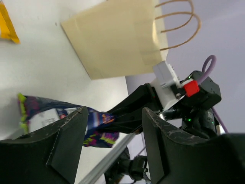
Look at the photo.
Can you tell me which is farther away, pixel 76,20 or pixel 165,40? pixel 165,40
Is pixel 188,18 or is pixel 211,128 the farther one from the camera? pixel 188,18
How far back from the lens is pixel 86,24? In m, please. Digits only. 0.412
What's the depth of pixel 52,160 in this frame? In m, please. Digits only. 0.076
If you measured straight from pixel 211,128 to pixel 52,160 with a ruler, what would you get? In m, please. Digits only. 0.328
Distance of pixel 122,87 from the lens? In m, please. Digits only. 0.747
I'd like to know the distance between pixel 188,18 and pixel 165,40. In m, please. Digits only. 0.296
